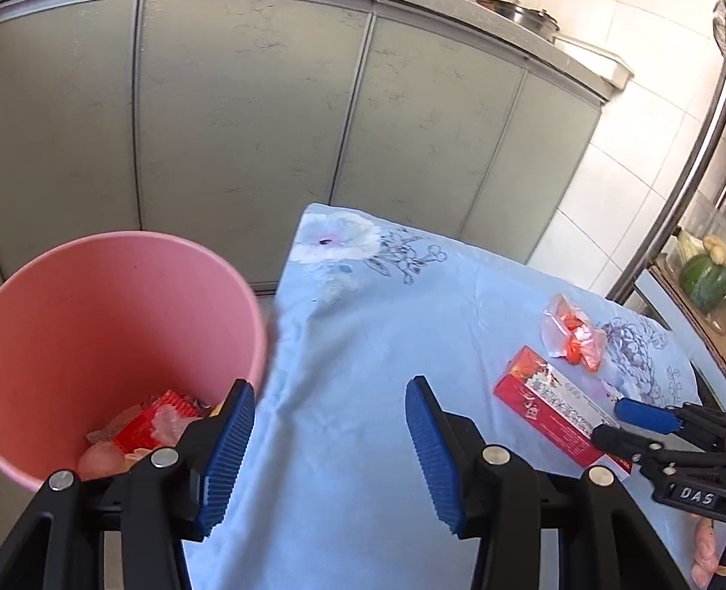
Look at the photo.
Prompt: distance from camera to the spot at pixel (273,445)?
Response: 18.0 centimeters

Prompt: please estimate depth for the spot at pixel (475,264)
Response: 35.1 centimeters

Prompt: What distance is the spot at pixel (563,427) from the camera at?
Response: 22.9 centimeters

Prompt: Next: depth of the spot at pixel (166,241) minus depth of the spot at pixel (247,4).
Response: -16.1 centimeters

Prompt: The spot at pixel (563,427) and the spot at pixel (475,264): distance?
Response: 17.8 centimeters

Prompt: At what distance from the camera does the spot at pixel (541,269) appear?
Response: 118.4 centimeters

